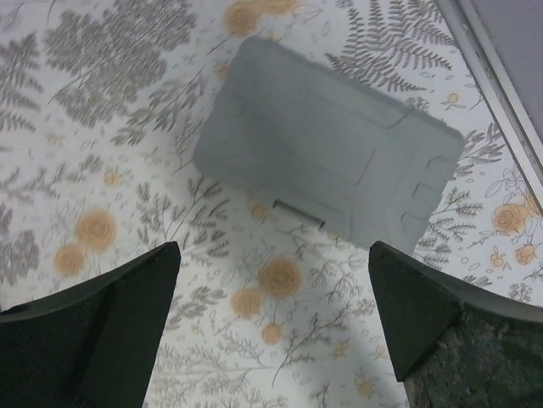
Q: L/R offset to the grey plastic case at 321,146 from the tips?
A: Right: 1.4 inches.
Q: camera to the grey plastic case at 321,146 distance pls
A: 10.2 inches.
